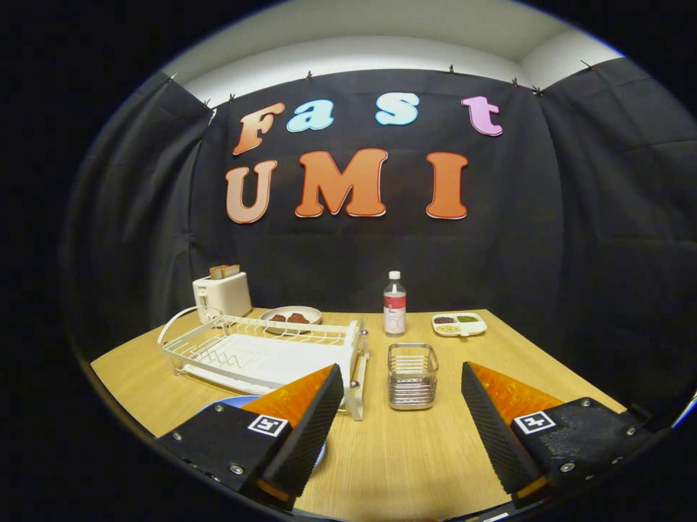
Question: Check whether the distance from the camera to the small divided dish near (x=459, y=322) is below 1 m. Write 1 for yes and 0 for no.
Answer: 1

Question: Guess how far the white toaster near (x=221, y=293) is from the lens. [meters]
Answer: Approximately 0.654 m.

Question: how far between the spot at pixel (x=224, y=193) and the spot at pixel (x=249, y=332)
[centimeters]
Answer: Approximately 76.3 cm.

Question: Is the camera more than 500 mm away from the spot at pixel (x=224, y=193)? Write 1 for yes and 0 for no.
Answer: 1

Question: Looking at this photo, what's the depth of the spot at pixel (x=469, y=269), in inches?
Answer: Approximately 31.1 in.

